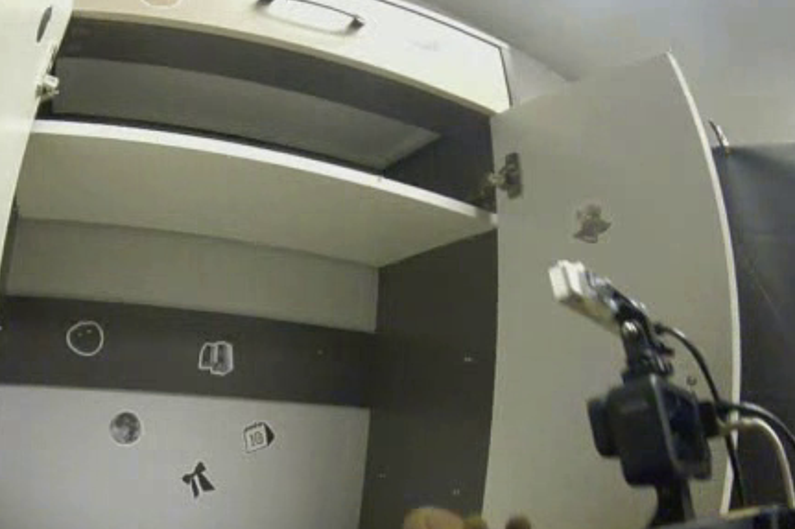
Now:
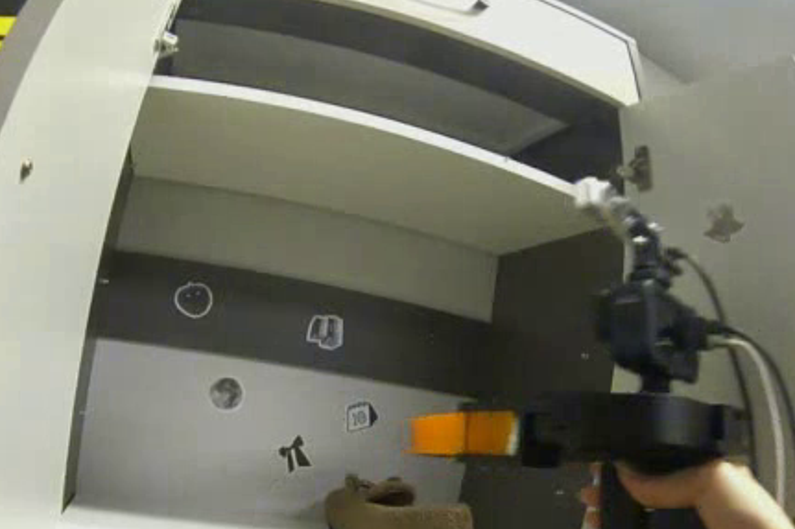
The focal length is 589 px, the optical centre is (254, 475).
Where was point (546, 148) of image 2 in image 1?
[418, 159]
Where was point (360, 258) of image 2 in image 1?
[243, 283]
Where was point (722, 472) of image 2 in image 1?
moved
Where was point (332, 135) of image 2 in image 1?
[210, 169]
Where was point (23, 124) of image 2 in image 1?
out of view
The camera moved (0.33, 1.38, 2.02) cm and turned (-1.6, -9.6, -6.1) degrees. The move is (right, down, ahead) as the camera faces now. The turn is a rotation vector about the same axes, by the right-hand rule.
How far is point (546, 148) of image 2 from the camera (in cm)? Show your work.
Match in image 1: (418, 159)
Lens distortion: too large to triangulate
Depth by eye ≈ 59.6 cm
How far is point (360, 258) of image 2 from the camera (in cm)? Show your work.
Match in image 1: (243, 283)
Lens distortion: too large to triangulate
Depth by eye ≈ 70.0 cm
